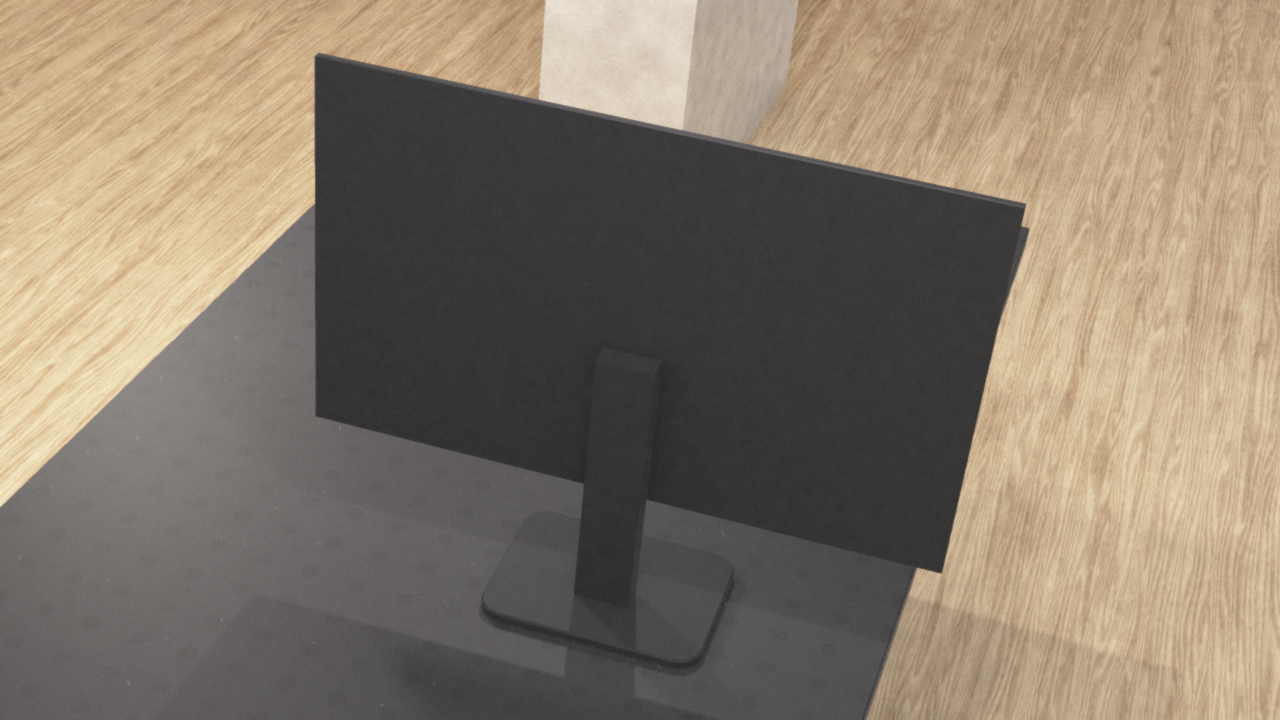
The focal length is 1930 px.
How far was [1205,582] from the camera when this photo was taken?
3.002m

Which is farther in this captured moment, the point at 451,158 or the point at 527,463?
the point at 527,463

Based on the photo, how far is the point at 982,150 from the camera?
418.9 centimetres

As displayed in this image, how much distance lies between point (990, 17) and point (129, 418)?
10.635ft

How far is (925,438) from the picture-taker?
1685mm

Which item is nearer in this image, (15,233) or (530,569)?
(530,569)

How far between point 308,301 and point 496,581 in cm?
55.3

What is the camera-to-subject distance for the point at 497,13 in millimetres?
4564

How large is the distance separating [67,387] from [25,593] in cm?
141.4

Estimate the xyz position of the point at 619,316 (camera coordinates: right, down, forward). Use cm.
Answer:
(-1.8, -3.9, 171.0)

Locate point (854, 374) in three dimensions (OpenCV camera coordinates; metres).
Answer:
(0.186, 0.013, 1.672)

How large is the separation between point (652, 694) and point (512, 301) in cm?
38.1

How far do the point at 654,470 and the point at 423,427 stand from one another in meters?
0.229

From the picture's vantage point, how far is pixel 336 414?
186.1cm

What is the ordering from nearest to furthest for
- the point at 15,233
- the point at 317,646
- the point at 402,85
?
1. the point at 402,85
2. the point at 317,646
3. the point at 15,233

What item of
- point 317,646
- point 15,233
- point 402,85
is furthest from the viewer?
point 15,233

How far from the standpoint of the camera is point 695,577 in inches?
74.62

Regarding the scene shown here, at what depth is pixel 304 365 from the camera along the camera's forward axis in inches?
84.91

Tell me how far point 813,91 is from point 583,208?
2.775 m

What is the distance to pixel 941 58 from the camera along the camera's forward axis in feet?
15.020

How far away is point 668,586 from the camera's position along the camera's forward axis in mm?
1880

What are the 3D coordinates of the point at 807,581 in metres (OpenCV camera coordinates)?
(0.167, 0.220, 1.921)
